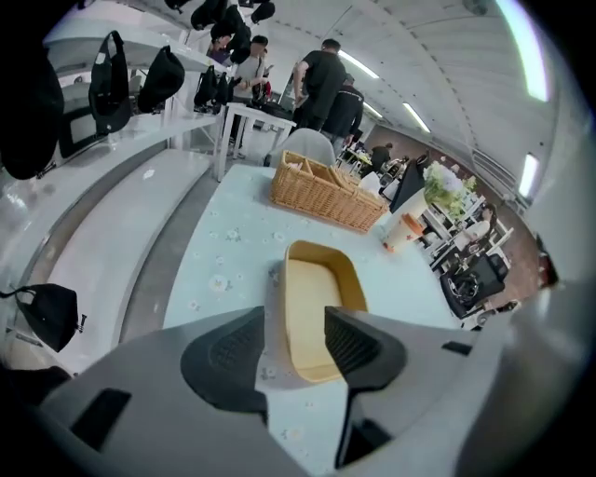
| camera range to the point at column 309, row 257 | 23 cm |
| the point at column 366, row 122 or the point at column 167, row 229 farther away | the point at column 366, row 122 |
| dist the point at column 366, row 122 to the point at column 167, row 229 | 716 cm |
| the point at column 206, row 258 depth value | 16 cm |
| the point at column 316, row 143 depth from viewpoint | 76 cm |
| camera depth of the point at column 323, row 361 | 14 cm |
| the point at column 308, row 308 depth | 19 cm |
| 3D dist the point at column 316, row 143 to the point at column 308, row 308 | 90 cm |
